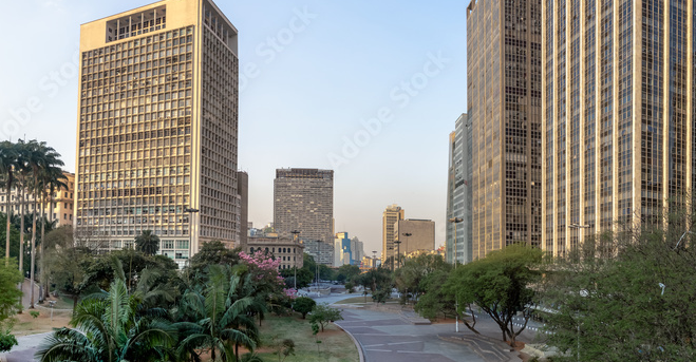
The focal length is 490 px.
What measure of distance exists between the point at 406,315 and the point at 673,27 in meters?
65.3

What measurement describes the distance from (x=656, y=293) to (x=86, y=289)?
46798 millimetres

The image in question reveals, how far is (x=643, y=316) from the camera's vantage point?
15.7 meters

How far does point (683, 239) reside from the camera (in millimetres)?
21432

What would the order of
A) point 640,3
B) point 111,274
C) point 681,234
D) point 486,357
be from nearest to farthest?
point 681,234
point 486,357
point 111,274
point 640,3

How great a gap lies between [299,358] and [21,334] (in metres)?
23.4

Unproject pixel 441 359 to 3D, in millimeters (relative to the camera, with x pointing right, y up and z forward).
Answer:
(6656, -12877, 34983)

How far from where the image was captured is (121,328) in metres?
13.5

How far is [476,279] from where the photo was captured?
38666 millimetres

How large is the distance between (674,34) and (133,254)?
89.2 metres

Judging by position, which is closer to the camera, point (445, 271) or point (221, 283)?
point (221, 283)

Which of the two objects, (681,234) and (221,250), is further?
(221,250)

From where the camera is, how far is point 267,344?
36730 mm

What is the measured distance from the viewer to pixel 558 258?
41519 mm

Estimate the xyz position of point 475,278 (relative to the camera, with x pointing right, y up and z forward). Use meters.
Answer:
(10.12, -7.86, 39.52)

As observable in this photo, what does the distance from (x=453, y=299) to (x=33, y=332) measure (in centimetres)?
3678

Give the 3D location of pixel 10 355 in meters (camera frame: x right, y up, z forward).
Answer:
(-22.58, -11.63, 30.51)

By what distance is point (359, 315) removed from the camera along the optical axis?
65270 mm

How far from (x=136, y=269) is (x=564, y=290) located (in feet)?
134

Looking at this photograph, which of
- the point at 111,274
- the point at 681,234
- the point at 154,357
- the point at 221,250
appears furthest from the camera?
the point at 221,250

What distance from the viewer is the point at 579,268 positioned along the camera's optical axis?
31338mm

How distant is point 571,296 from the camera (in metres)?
24.9
